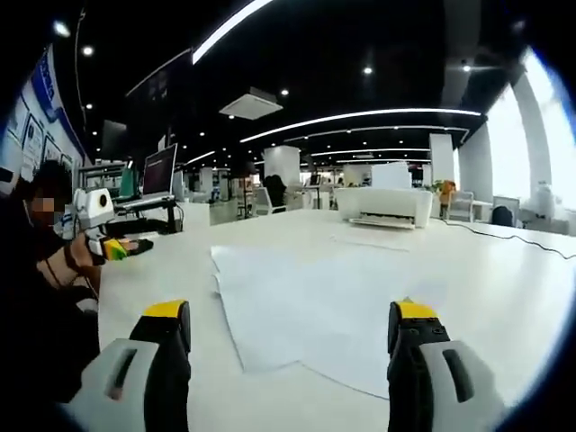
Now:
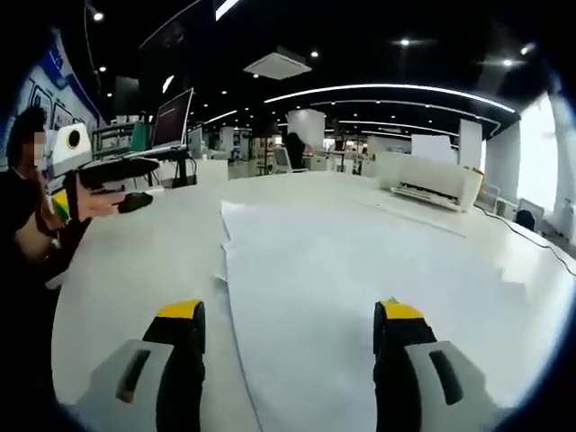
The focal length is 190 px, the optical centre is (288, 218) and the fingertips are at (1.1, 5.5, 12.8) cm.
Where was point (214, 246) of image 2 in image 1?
[210, 276]
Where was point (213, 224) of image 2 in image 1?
[205, 262]
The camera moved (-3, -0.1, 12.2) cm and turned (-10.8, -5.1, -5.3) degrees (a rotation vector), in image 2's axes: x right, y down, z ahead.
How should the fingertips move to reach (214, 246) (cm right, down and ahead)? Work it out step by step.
Match in image 1: (210, 276)
Lens distortion: too large to triangulate
Depth ≈ 21.5 cm
Right of the camera ≈ -8.9 cm
Down from the camera ≈ 3.3 cm
From the fingertips = (right, down, depth) − fingertips = (-8.9, 3.3, 21.5) − (1.1, 5.5, 12.8) = (-10.0, -2.2, 8.7) cm
Between the fingers? no
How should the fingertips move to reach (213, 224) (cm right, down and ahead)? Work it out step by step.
Match in image 1: (205, 262)
Lens distortion: too large to triangulate
Depth ≈ 27.6 cm
Right of the camera ≈ -11.5 cm
Down from the camera ≈ 0.9 cm
From the fingertips = (right, down, depth) − fingertips = (-11.5, 0.9, 27.6) − (1.1, 5.5, 12.8) = (-12.6, -4.6, 14.8) cm
Between the fingers? no
